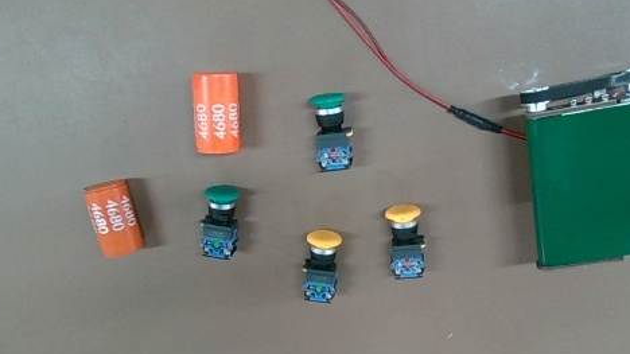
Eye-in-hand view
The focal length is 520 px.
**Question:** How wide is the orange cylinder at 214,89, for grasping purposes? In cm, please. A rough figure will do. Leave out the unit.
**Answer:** 4

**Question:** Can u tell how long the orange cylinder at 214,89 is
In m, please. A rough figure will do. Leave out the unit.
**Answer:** 0.08

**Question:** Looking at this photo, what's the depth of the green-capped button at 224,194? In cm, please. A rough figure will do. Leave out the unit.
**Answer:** 57

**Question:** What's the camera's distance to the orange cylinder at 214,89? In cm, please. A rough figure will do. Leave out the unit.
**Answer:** 52

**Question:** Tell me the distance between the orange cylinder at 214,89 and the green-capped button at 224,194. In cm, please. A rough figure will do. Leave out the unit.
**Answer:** 11

